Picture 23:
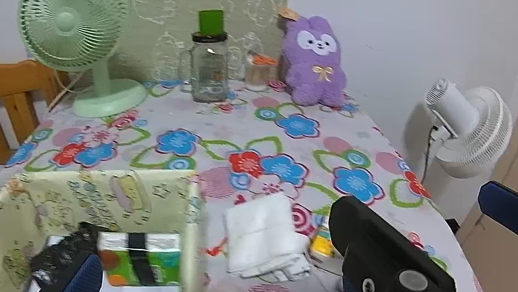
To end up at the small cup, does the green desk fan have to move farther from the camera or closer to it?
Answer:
Farther.
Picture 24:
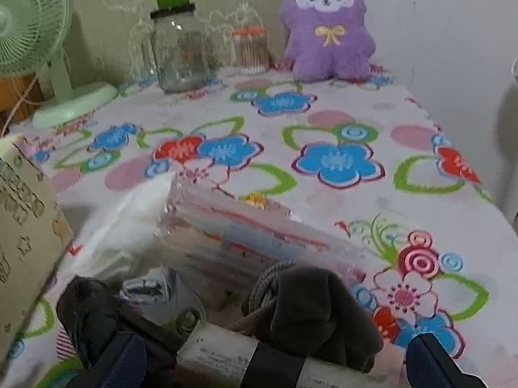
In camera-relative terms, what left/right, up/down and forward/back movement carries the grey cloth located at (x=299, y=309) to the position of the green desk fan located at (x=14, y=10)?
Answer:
Left: 15.1 inches, up: 13.8 inches, forward: 8.9 inches.
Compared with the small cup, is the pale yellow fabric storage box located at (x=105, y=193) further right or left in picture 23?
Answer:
Left.
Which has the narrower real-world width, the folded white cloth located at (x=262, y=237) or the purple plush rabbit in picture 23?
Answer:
The folded white cloth.
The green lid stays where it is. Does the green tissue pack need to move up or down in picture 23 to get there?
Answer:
Up.
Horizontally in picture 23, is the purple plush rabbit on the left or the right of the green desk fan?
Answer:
Right.
